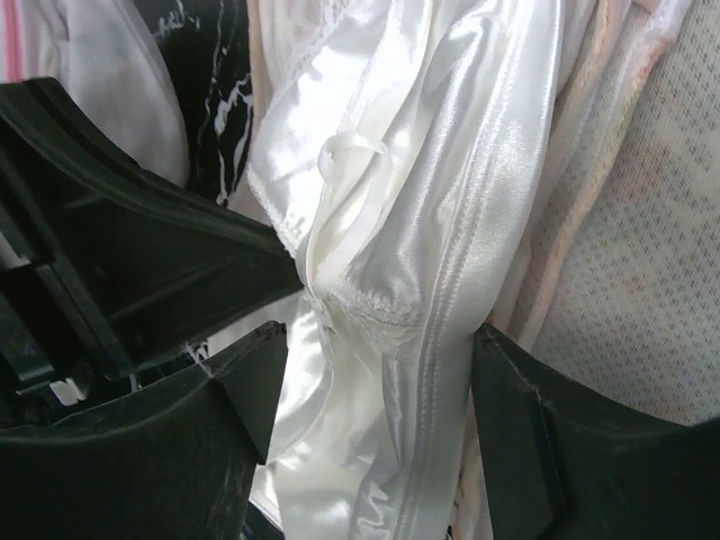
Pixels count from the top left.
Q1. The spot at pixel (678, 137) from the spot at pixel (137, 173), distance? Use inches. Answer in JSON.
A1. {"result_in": 7.1}

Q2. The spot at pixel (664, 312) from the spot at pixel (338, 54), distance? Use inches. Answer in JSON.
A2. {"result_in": 5.4}

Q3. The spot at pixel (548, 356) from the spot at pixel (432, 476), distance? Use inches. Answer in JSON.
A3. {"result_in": 2.3}

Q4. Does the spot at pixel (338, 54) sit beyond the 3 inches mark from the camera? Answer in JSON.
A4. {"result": true}

